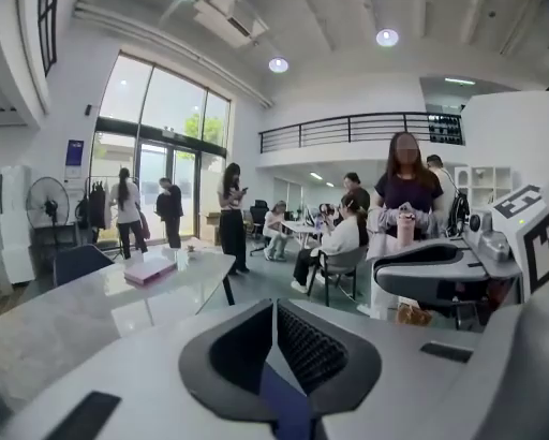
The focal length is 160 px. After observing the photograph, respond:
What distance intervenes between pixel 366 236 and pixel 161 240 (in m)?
4.055

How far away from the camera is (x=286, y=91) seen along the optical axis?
463.3cm

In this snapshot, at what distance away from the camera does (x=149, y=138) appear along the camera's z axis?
9.216 ft

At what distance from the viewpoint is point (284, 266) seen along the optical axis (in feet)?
9.079

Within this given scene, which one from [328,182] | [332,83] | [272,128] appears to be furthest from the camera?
[328,182]

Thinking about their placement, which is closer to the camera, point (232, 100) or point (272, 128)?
point (232, 100)

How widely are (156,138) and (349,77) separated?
17.489 ft

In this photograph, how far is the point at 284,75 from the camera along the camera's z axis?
452.9cm

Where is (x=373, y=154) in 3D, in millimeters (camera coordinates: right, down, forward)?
(2529, -1682, 3598)

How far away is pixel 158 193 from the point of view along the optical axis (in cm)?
321.5

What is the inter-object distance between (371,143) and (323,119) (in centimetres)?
150.9

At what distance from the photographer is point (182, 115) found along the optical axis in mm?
3358

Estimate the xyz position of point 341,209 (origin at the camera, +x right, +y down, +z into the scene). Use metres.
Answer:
(0.685, -0.104, 1.587)

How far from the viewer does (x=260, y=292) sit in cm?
191.2

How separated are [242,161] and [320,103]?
2962 mm

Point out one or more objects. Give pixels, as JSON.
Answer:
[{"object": "table", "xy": [91, 313]}]

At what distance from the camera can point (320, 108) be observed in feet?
13.581

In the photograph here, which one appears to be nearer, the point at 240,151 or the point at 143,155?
the point at 143,155
